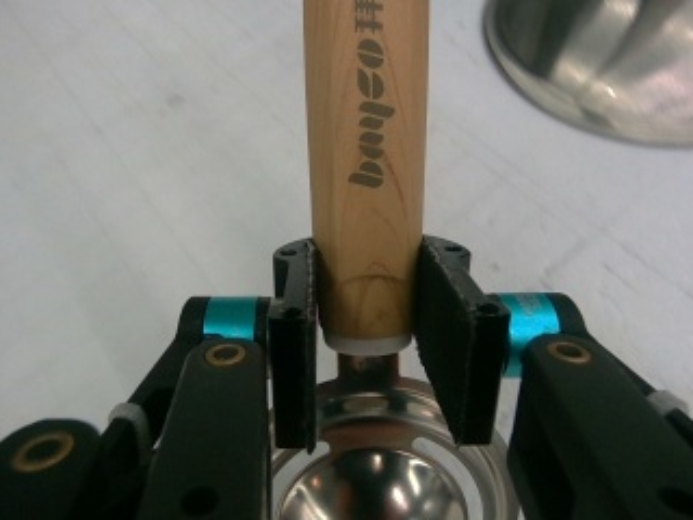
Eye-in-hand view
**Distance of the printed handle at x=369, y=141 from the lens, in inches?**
It's roughly 3.6 inches from the lens.

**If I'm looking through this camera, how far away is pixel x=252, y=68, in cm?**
Close to 23.8 centimetres.

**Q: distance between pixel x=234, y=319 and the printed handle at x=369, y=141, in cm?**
About 4.3 centimetres apart.

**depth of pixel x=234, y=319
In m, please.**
I'd estimate 0.081 metres.

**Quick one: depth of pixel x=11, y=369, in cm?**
The depth is 17.5 centimetres.

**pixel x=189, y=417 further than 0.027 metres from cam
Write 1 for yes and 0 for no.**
1

